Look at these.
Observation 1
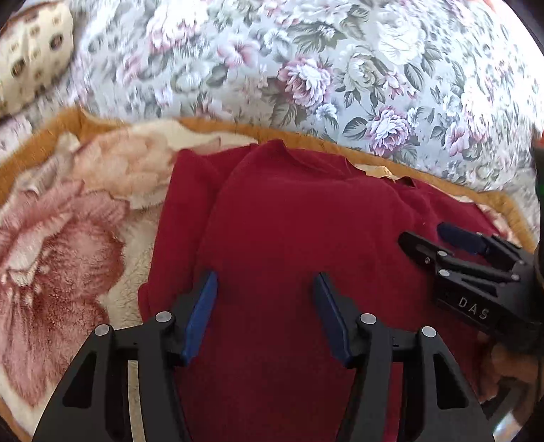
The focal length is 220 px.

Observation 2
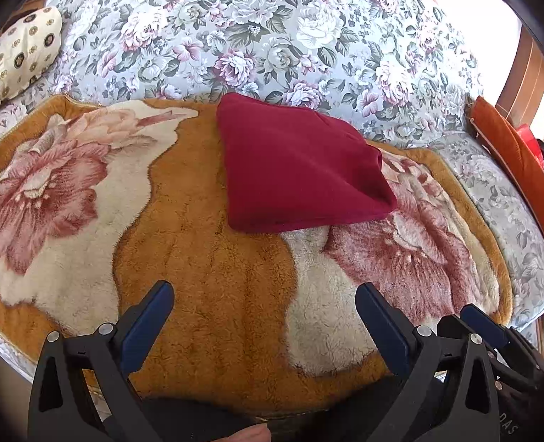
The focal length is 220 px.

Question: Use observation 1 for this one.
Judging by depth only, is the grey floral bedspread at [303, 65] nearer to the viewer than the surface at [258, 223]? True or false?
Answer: False

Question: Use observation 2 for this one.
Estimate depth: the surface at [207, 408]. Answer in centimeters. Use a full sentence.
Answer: The surface at [207, 408] appears at a camera distance of 9.5 cm.

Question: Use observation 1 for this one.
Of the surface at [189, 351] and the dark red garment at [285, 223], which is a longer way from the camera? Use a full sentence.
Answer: Of the surface at [189, 351] and the dark red garment at [285, 223], the camera is farther from the dark red garment at [285, 223].

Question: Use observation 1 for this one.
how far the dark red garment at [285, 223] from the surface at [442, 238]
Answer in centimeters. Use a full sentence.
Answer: A straight line from the dark red garment at [285, 223] to the surface at [442, 238] would be 16.1 cm long.

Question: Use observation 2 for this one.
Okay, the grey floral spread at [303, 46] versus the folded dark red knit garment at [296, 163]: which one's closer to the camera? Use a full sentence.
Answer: Of the folded dark red knit garment at [296, 163] and the grey floral spread at [303, 46], the one nearer the lens is the folded dark red knit garment.

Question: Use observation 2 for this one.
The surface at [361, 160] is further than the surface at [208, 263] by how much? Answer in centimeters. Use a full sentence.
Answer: The depth offset of the surface at [361, 160] relative to the surface at [208, 263] is 6.2 cm.

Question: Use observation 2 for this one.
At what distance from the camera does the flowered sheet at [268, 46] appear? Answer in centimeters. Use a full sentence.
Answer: The photo places the flowered sheet at [268, 46] at a depth of 34.1 cm.

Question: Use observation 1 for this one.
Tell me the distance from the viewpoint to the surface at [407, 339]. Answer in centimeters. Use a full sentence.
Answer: The depth of the surface at [407, 339] is 6.3 cm.

